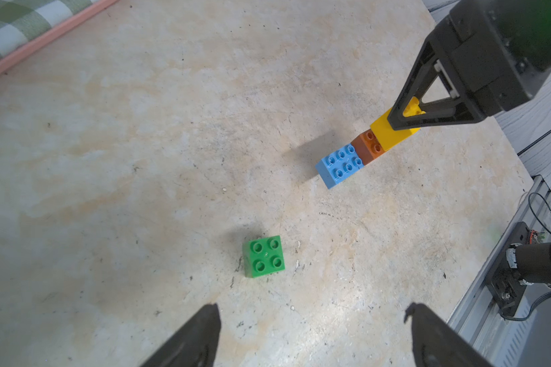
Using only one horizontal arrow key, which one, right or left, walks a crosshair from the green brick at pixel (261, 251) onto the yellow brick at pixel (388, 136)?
Right.

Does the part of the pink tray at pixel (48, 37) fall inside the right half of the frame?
No.

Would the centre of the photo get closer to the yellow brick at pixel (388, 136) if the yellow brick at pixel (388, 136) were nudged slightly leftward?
Yes.

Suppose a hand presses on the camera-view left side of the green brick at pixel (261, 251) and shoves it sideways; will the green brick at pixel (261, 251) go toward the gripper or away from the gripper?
Toward the gripper.

